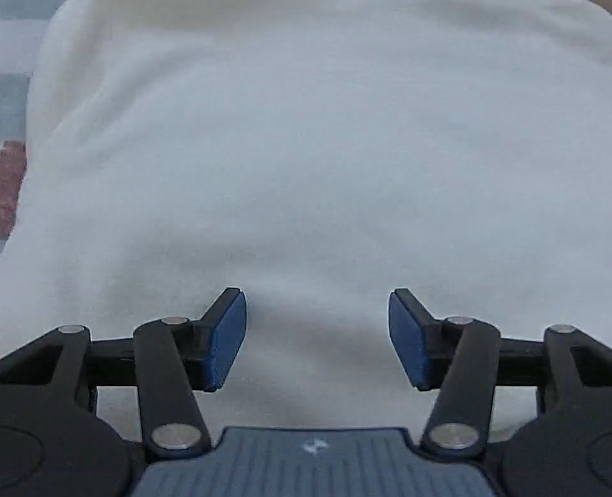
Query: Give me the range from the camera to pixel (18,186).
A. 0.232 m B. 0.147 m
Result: A
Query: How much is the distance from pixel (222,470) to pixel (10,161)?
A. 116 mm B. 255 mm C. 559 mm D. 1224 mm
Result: B
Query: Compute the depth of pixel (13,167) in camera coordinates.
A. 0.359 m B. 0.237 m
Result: B
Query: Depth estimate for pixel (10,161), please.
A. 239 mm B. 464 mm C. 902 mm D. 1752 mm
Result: A
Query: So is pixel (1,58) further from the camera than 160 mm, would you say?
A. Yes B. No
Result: A
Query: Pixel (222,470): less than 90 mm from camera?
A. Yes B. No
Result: A
